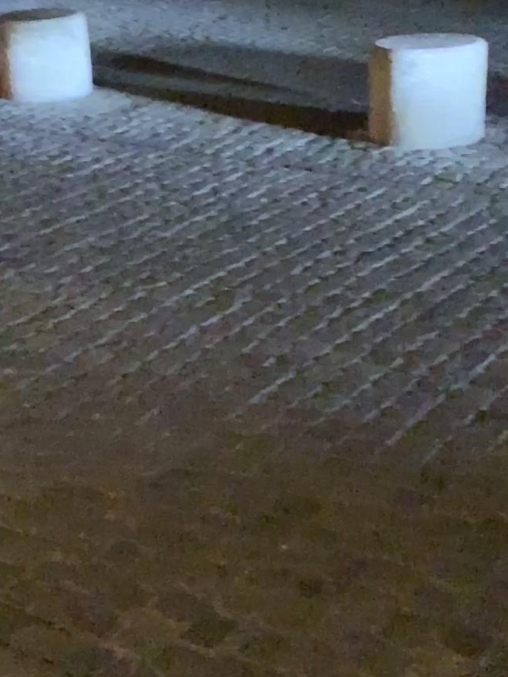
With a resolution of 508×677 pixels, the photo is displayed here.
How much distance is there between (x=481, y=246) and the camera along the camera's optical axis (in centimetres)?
422

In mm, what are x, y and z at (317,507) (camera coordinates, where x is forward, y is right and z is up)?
(2682, 137, -366)

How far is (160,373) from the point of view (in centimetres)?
330

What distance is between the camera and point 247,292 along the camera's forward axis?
12.6 feet

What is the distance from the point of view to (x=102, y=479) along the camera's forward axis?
281 centimetres

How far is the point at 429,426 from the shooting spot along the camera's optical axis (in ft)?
9.83

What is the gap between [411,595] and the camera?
2.40 meters

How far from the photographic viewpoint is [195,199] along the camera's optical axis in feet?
15.7

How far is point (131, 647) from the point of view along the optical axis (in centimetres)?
227

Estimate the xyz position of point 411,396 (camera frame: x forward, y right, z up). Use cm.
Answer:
(314, 39, -15)

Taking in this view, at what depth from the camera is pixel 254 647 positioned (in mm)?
2267
